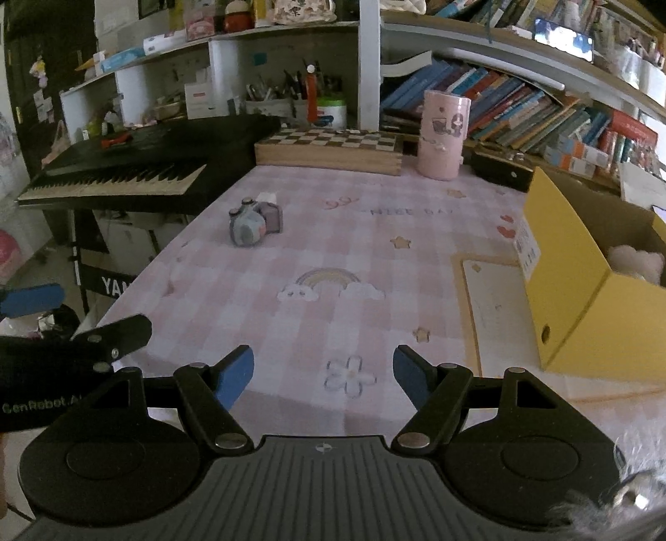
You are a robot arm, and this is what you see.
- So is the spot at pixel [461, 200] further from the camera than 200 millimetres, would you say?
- yes
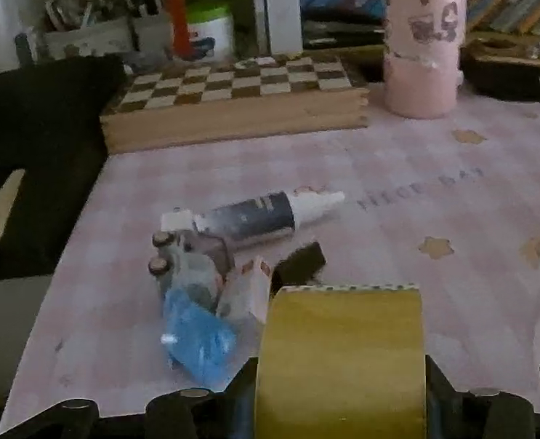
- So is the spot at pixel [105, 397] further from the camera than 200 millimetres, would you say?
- yes
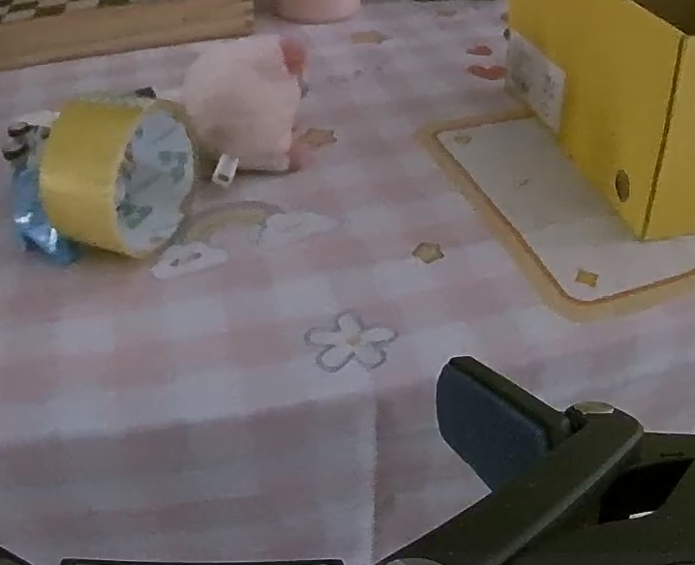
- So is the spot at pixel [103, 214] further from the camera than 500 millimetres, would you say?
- no
